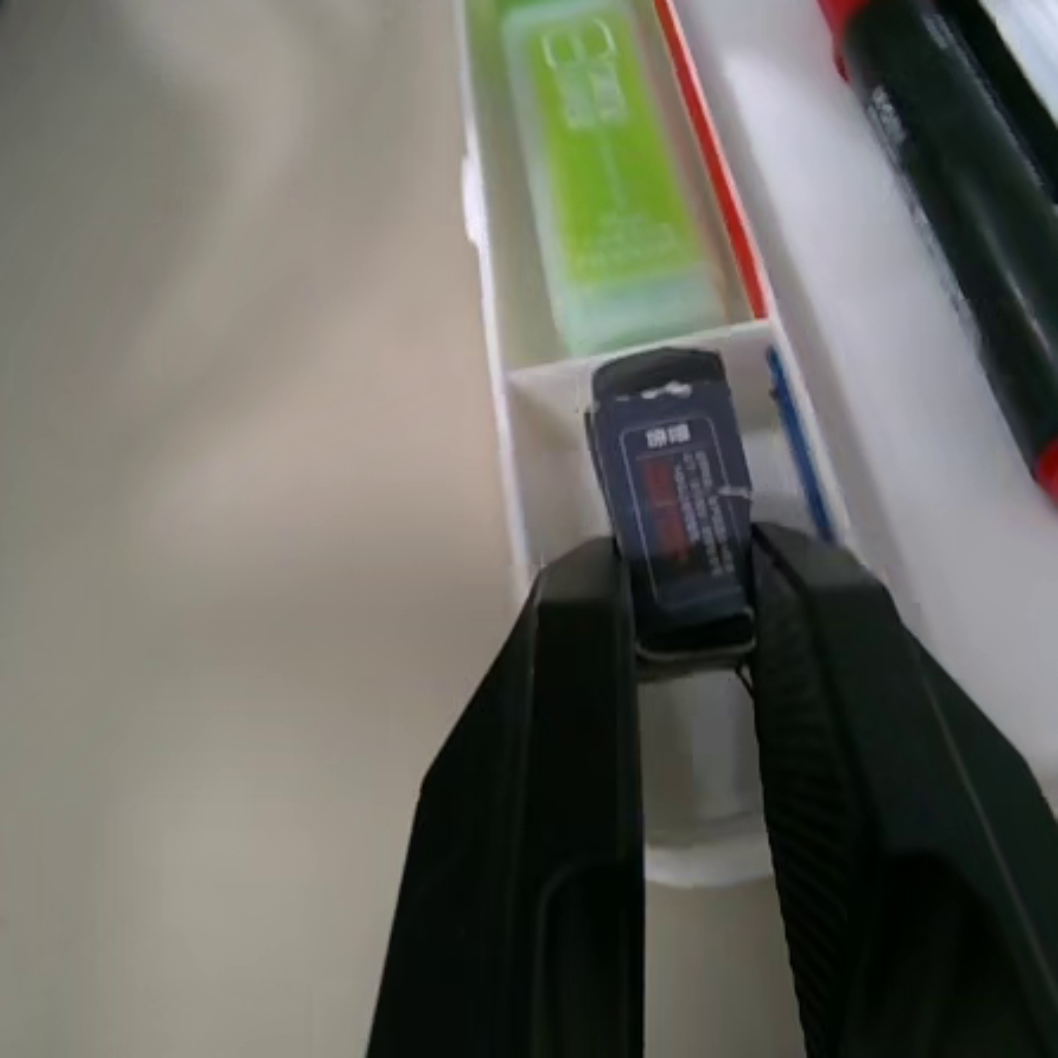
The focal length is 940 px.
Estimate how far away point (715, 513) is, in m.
0.100
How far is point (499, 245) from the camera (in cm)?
14.5
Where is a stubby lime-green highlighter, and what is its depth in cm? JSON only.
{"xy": [629, 269], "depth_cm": 12.4}
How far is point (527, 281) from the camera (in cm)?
14.1
